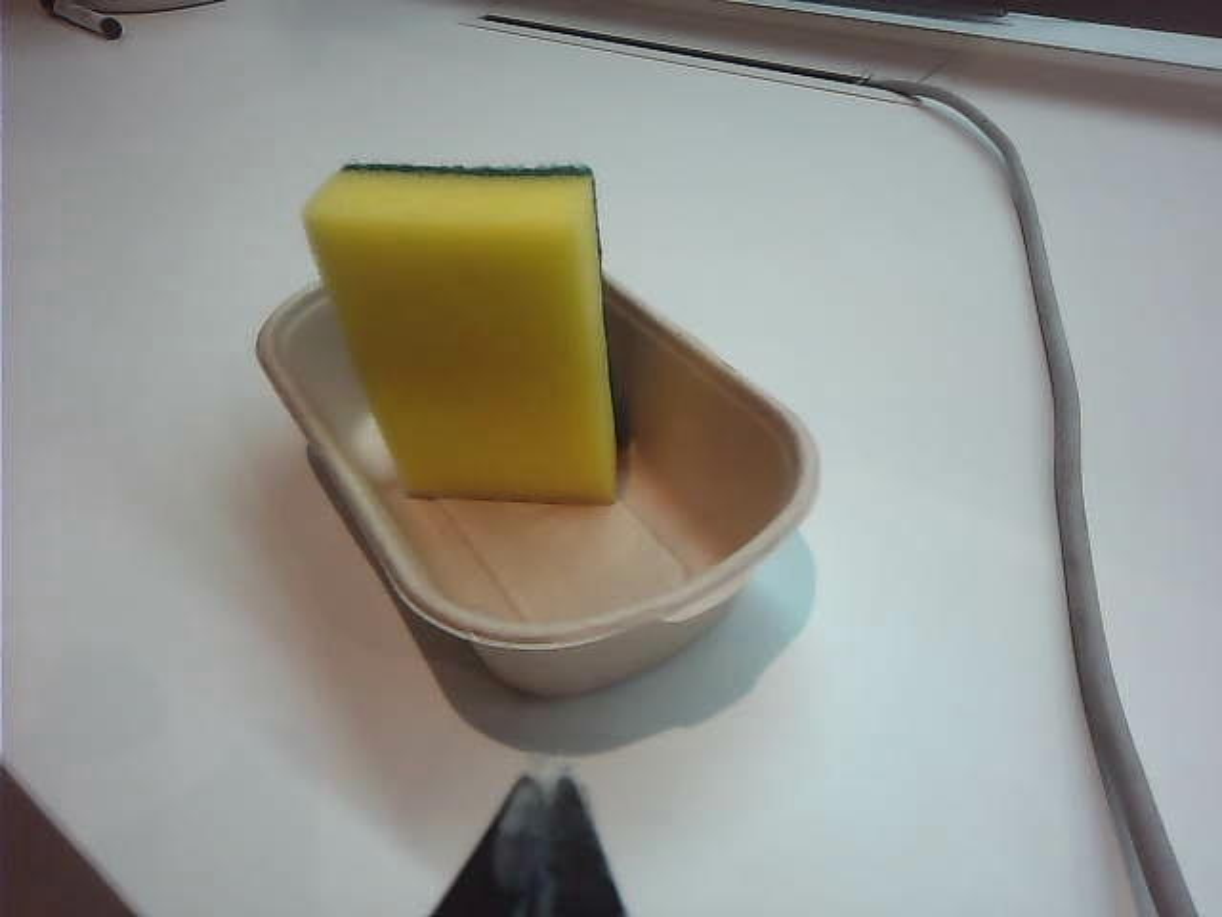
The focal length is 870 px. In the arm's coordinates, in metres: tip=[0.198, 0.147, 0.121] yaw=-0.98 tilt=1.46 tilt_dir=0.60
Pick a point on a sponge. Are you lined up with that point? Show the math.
Sponge: pixel (480, 335)
Spot straight below the gripper: below the picture
Offset right in the picture ≈ -0.034 m
Offset up in the picture ≈ 0.150 m
Picture right, in the arm's axes = (cos(yaw), sin(yaw)) = (cos(-0.98), sin(-0.98)) = (0.557, -0.830)
Picture up, in the arm's axes = (-sin(yaw), cos(yaw)) = (0.830, 0.557)
Move = offset right × picture right + offset up × picture up = -0.034 × (0.557, -0.830) + 0.150 × (0.830, 0.557) = (0.106, 0.112) m
New position = tip + move = (0.198, 0.147) + (0.106, 0.112) = (0.304, 0.259) m
Length of the move = √(0.106² + 0.112²) = 0.154 m
Lined up (within 0.02 m)? 0.154 ≥ 0.02, so no
